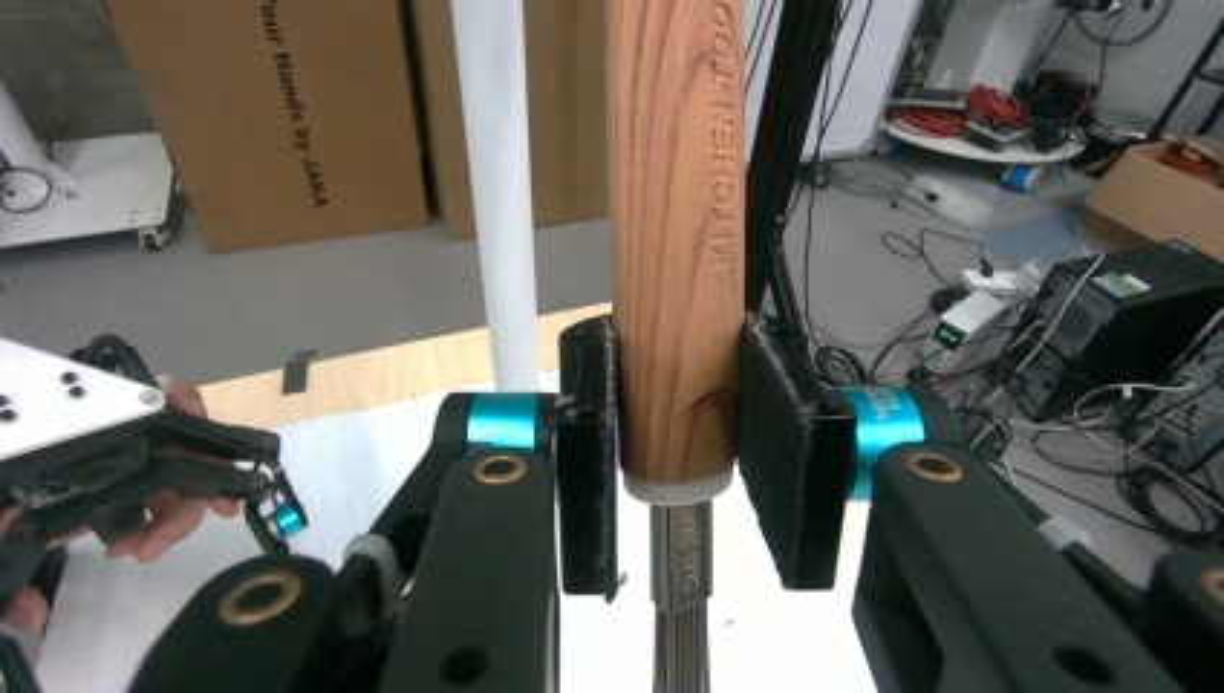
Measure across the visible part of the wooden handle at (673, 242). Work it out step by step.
True size ≈ 1.9 cm
Endpoints: (616, 242), (740, 242)
Size in the image = 740 − 616 = 124 px
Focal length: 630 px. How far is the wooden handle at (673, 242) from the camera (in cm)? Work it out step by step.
Distance from the camera = focal length × true size ÷ size in the image = 630 × 1.9 ÷ 124 = 9.7 cm
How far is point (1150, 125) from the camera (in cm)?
241.8
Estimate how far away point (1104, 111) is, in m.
2.57
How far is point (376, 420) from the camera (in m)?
0.54
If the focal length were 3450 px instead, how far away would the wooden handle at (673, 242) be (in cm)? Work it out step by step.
Distance from the camera = focal length × true size ÷ size in the image = 3450 × 1.9 ÷ 124 = 52.9 cm
